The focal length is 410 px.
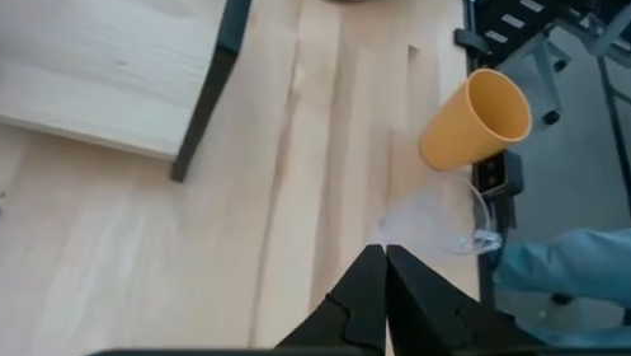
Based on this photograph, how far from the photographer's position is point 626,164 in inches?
78.73

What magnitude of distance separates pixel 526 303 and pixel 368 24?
4.057 feet

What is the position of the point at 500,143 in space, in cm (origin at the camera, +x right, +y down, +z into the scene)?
(17.6, -3.3, 37.6)

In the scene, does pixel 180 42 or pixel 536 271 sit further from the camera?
pixel 536 271

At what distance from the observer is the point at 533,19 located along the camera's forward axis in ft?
2.421

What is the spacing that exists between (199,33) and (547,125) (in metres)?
1.942

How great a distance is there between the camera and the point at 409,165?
445 mm

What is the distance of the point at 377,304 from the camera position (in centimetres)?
7.0

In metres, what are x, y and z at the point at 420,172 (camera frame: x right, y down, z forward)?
(0.117, -0.006, 0.446)

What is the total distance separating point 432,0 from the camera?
1.885 ft

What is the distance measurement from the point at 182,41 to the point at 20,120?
0.428 feet

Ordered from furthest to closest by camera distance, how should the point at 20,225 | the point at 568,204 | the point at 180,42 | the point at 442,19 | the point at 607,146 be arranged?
the point at 607,146, the point at 568,204, the point at 442,19, the point at 180,42, the point at 20,225

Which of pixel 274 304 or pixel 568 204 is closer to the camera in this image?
pixel 274 304

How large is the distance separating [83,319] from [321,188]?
0.704ft

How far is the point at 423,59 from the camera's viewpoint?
1.707 ft

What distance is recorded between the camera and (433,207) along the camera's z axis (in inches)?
17.05

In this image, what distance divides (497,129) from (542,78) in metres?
1.905

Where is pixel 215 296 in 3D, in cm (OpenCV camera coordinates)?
(-7.8, 9.3, 32.3)

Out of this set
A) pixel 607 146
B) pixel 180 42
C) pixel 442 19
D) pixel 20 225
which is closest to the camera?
pixel 20 225

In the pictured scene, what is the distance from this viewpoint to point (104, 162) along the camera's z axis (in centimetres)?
33.6

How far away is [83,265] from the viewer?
30.2cm

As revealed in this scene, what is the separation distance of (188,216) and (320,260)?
118 millimetres
